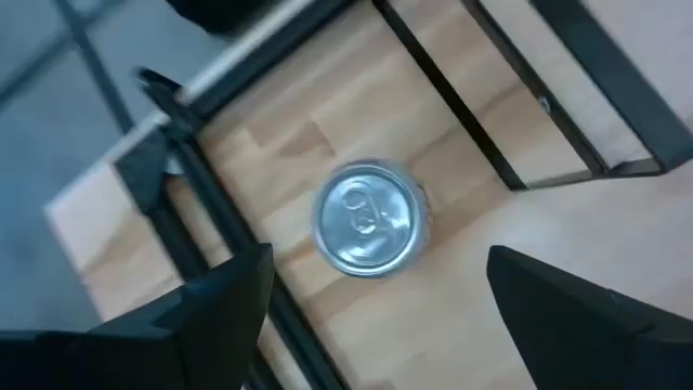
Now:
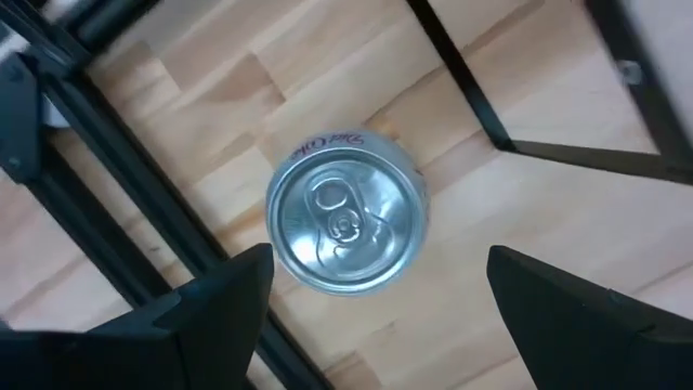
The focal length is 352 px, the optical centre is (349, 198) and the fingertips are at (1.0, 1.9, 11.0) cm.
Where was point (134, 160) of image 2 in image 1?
[222, 200]
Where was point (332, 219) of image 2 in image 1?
[355, 216]
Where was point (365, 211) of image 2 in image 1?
[379, 212]
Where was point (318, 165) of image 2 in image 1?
[347, 178]
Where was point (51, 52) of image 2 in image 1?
[179, 123]
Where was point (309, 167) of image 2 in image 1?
[340, 180]
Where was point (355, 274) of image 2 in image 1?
[372, 261]
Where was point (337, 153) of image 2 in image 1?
[360, 170]
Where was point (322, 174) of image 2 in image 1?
[349, 184]
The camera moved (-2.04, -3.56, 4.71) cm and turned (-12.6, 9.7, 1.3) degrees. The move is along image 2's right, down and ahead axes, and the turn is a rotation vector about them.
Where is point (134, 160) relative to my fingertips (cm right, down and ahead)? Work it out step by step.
Match in image 1: (222, 200)
Lens distortion: small
Corrected for the turn = (222, 200) rotated by (12.6, -9.7, -1.3) degrees = (144, 122)
Shift in y = 122 - 160 = -38 px
Pixels from centre = 122 - 198 = -76 px
Depth = (focal length * move down - pixels from centre * move ahead) / shift = (352 * (-3.56) - (-76) * 4.71) / (-38) = (-1253.12 - (-357.96)) / (-38) = -895.16 / (-38) = 23.6 cm
Right of the camera ~ -14.6 cm
Down from the camera ~ -2.5 cm
Offset = (right, down, depth) - fingertips = (-14.6, -2.5, 23.6) - (1.0, 1.9, 11.0) = (-15.6, -4.4, 12.6) cm
Between the fingers? no
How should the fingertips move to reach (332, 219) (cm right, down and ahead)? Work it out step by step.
Match in image 1: (355, 216)
Lens distortion: small
Corrected for the turn = (355, 216) rotated by (12.6, -9.7, -1.3) degrees = (294, 138)
Shift in y = 138 - 219 = -81 px
Pixels from centre = 138 - 198 = -60 px
Depth = (focal length * move down - pixels from centre * move ahead) / shift = (352 * (-3.56) - (-60) * 4.71) / (-81) = (-1253.12 - (-282.6)) / (-81) = -970.52 / (-81) = 12.0 cm
Right of the camera = (x - centre x) * depth / focal length = (332 - 349) * 12.0 / 352 = -0.6 cm
Down from the camera = (y - centre y) * depth / focal length = (219 - 198) * 12.0 / 352 = 0.7 cm
Offset = (right, down, depth) - fingertips = (-0.6, 0.7, 12.0) - (1.0, 1.9, 11.0) = (-1.6, -1.2, 1.0) cm
Between the fingers? maybe
